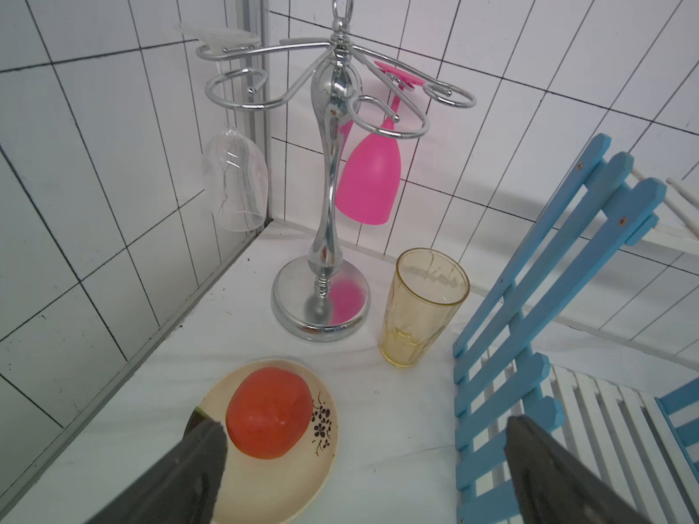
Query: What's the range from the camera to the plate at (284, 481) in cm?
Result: approximately 28.1 cm
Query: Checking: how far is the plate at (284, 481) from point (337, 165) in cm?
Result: approximately 30.0 cm
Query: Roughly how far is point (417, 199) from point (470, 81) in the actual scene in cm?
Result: approximately 16.8 cm
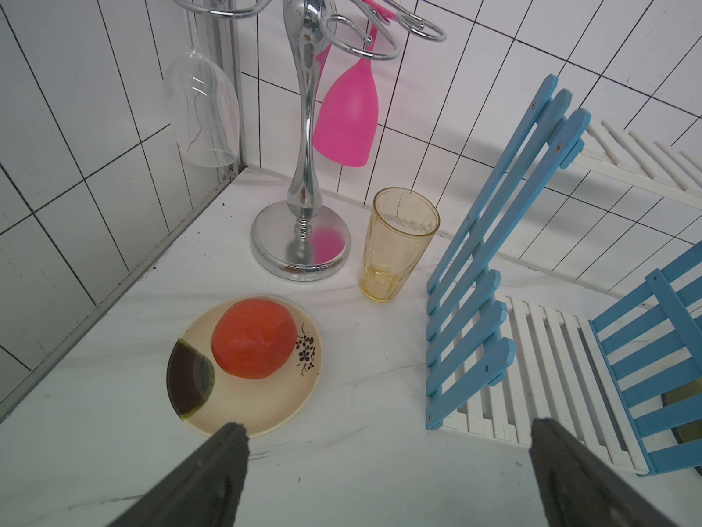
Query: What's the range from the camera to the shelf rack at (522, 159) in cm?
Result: approximately 26.2 cm
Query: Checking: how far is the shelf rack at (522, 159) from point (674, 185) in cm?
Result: approximately 11.3 cm
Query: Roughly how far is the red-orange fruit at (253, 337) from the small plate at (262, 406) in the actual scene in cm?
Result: approximately 7.4 cm
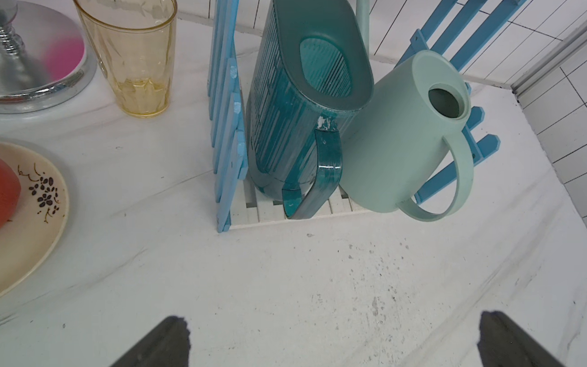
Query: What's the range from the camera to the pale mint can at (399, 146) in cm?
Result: approximately 32.0 cm
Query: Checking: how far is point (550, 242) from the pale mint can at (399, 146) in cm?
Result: approximately 44.6 cm
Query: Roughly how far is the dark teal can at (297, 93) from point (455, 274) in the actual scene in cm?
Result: approximately 37.1 cm
